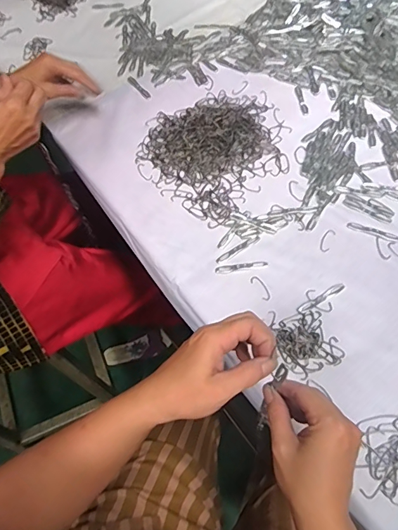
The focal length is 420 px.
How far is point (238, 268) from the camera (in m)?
0.567
